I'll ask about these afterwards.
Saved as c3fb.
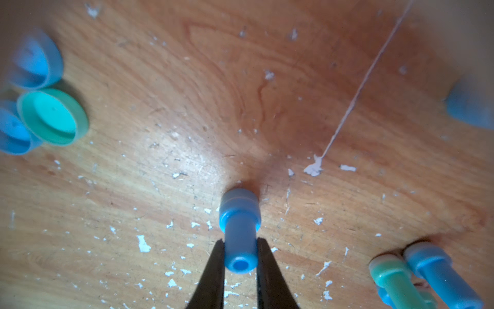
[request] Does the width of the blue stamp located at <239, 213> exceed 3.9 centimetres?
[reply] No.
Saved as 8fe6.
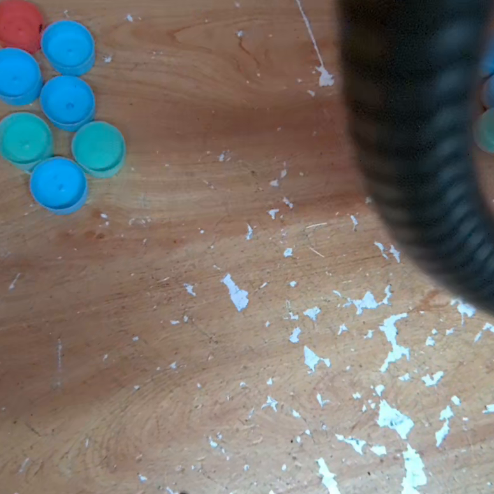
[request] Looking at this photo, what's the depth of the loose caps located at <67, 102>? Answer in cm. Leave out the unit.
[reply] 22.5
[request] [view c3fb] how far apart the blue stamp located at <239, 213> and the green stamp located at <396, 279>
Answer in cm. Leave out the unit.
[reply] 13.4
